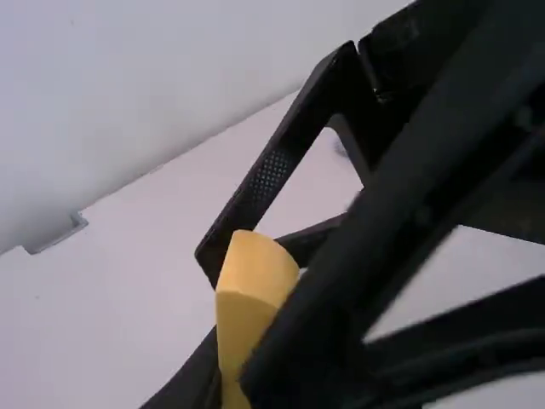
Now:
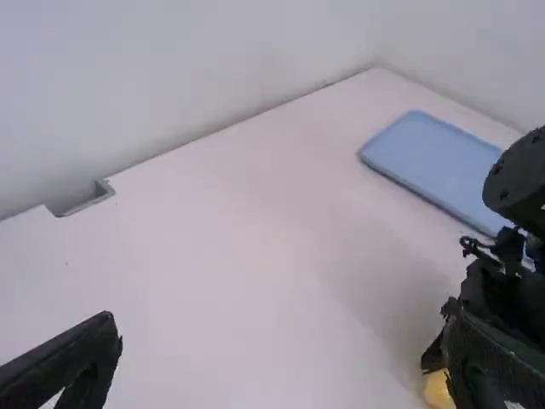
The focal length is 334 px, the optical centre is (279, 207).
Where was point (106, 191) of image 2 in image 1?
[79, 223]
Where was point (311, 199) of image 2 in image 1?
[281, 198]
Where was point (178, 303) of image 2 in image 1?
[142, 319]
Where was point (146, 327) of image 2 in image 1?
[109, 346]
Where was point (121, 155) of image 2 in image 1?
[94, 187]
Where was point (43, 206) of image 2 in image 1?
[18, 247]
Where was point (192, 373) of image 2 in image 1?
[151, 386]
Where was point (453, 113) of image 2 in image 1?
hidden
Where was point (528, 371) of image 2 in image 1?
on the gripper
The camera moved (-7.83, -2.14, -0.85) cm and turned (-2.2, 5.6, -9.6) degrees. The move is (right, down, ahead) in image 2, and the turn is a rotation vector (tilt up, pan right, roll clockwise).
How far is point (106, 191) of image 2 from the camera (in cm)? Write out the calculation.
Match in image 1: (79, 223)
Lens distortion: small
With the camera's turn undone = (79, 223) rotated by (2.2, -5.6, 9.6) degrees = (33, 172)
Shift in x = 33 - 106 = -73 px
Pixels from centre = 33 - 279 = -246 px
Depth = (focal length * move right - pixels from centre * move ahead) / shift = (334 * (-7.83) - (-246) * (-0.85)) / (-73) = (-2615.22 - 209.1) / (-73) = -2824.32 / (-73) = 38.7 cm
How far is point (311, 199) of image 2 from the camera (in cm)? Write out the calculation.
Match in image 1: (281, 198)
Lens distortion: small
With the camera's turn undone = (281, 198) rotated by (2.2, -5.6, 9.6) degrees = (251, 183)
Shift in x = 251 - 311 = -60 px
Pixels from centre = 251 - 279 = -28 px
Depth = (focal length * move right - pixels from centre * move ahead) / shift = (334 * (-7.83) - (-28) * (-0.85)) / (-60) = (-2615.22 - 23.8) / (-60) = -2639.02 / (-60) = 44.0 cm
